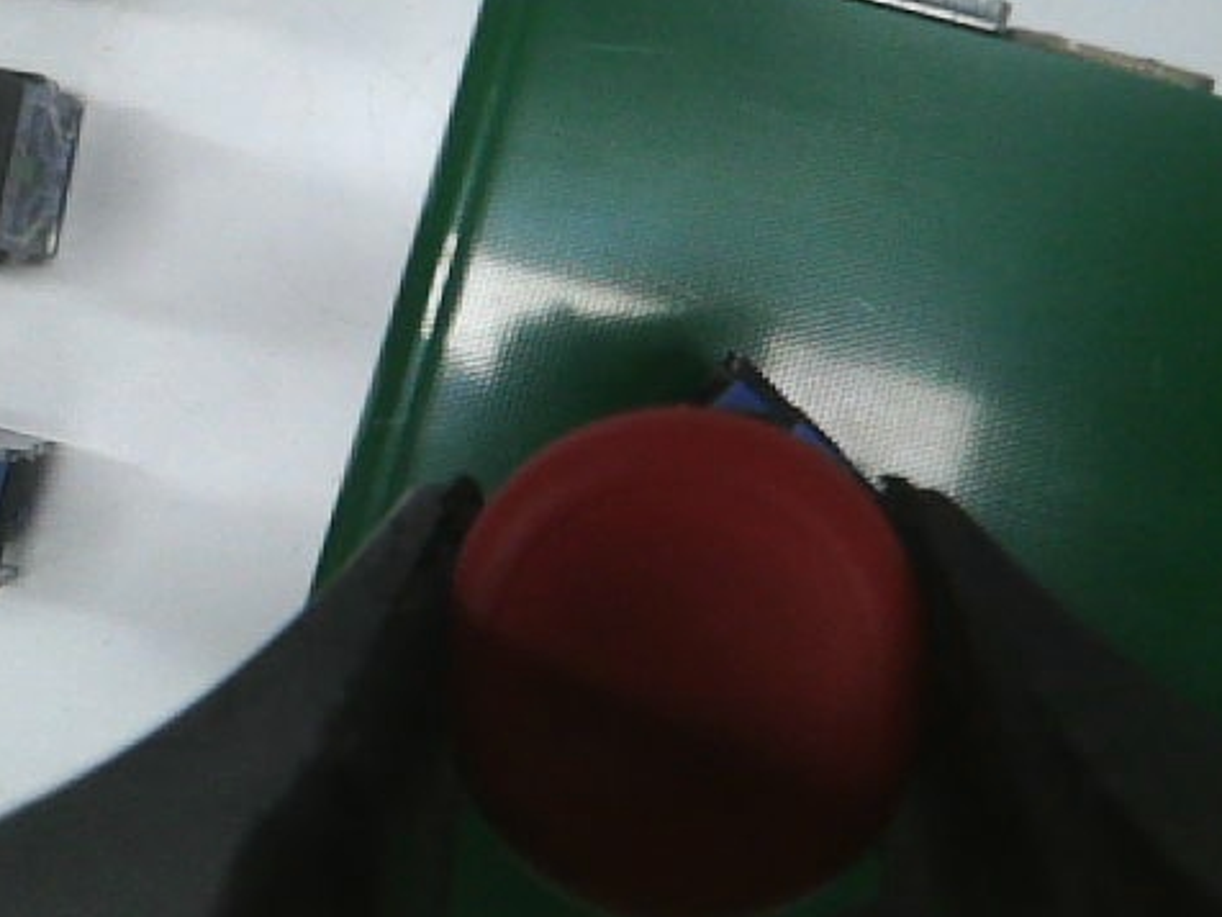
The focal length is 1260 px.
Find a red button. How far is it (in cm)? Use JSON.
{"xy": [686, 643], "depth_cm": 9.4}
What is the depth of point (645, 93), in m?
0.189
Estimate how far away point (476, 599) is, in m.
0.096
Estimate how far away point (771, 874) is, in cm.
9.1
